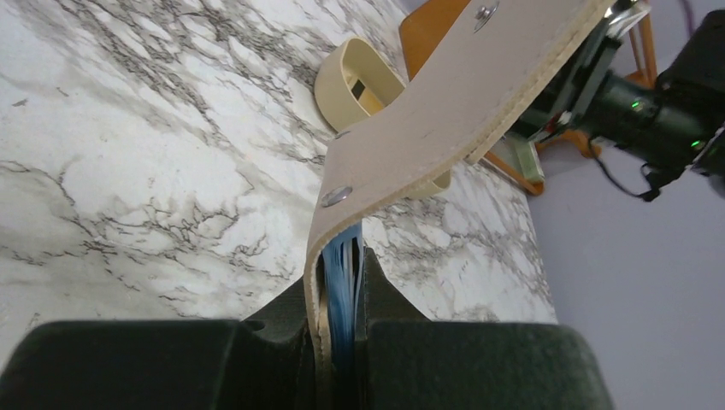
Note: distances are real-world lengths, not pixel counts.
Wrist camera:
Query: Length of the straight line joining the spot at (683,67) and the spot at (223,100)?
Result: The distance is about 37.7 cm.
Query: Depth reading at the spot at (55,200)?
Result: It's about 17.3 cm away.
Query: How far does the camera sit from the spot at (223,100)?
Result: 26.9 cm from the camera.
